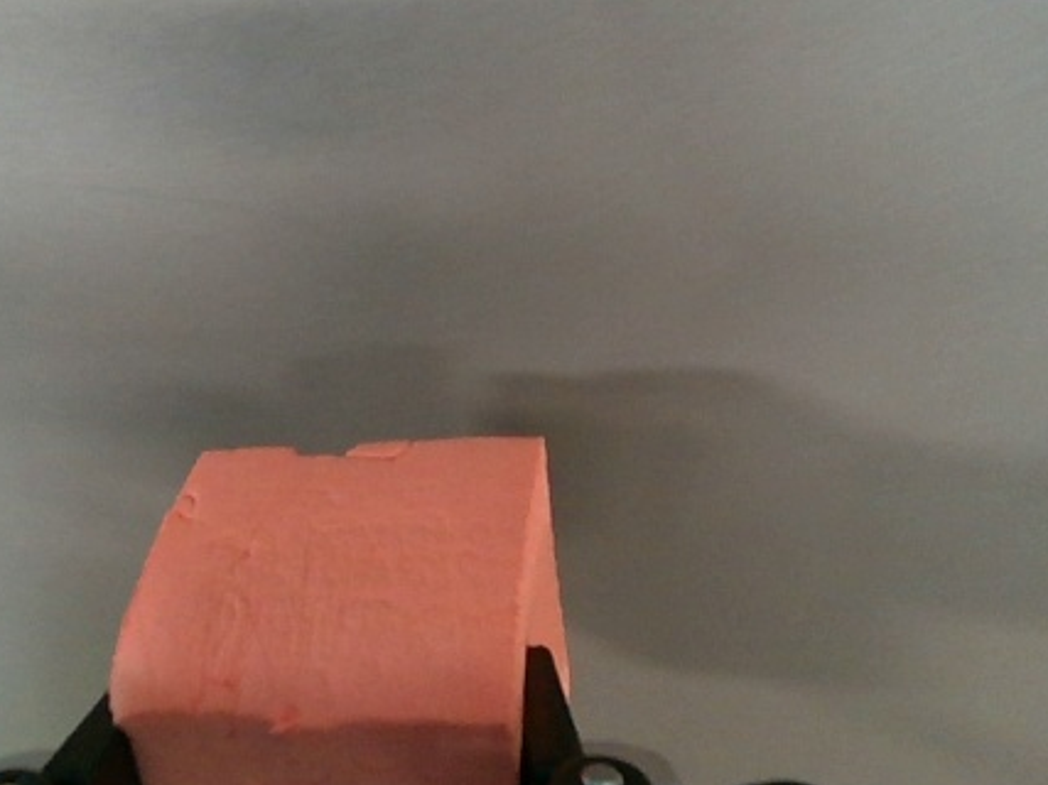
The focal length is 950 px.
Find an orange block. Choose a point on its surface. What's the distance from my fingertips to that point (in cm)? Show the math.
Where the fingertips would meet: pixel (341, 690), depth ≈ 16.4 cm
Orange block: pixel (335, 616), depth ≈ 13.5 cm
Forward = object depth - fingertip depth = 13.5 - 16.4 = -2.9 cm
Right of the fingertips ≈ 0.1 cm
Down from the fingertips ≈ -2.1 cm
Distance = sqrt(forward^2 + right^2 + down^2) = sqrt((-2.9)^2 + 0.1^2 + (-2.1)^2) = 3.6 cm
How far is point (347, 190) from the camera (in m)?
0.223
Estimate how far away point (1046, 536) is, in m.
0.195
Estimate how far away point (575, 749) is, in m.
0.124
